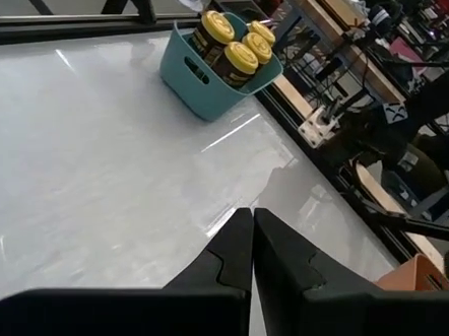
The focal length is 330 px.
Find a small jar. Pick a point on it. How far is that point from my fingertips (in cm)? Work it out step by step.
Where the fingertips would meet: at (255, 225), depth ≈ 11.0 cm
Small jar: at (235, 67), depth ≈ 43.2 cm
Ahead = object depth − fingertip depth = 43.2 − 11.0 = 32.2 cm
Right of the fingertips ≈ 0.4 cm
Down from the fingertips ≈ -15.0 cm
Distance = √(ahead² + right² + down²) = √(32.2² + 0.4² + (-15.0)²) = 35.5 cm
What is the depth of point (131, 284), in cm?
29.4
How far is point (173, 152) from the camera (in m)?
0.419
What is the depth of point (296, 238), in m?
0.081
